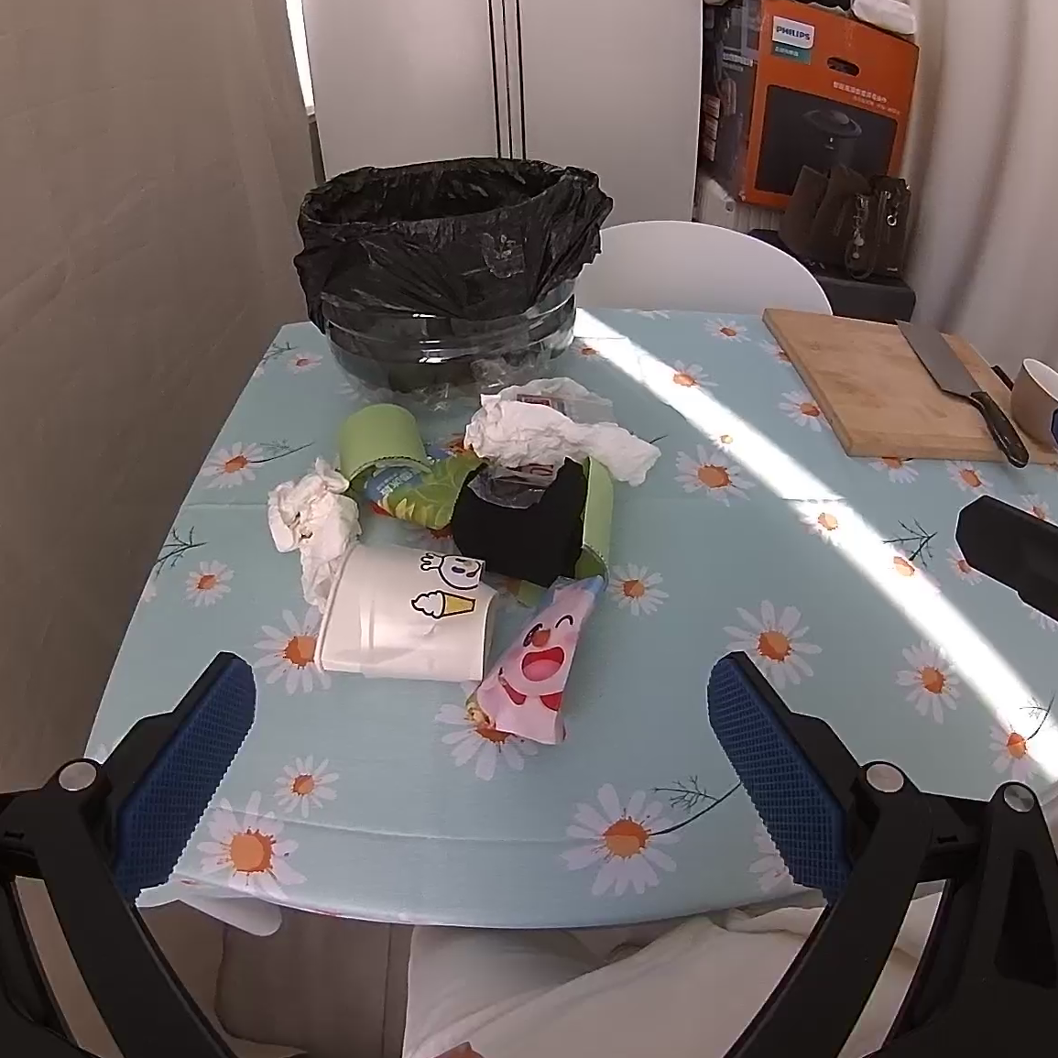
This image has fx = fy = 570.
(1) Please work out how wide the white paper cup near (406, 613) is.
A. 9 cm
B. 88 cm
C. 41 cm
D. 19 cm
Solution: A
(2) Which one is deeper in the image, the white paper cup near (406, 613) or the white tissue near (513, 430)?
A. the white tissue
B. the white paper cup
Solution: A
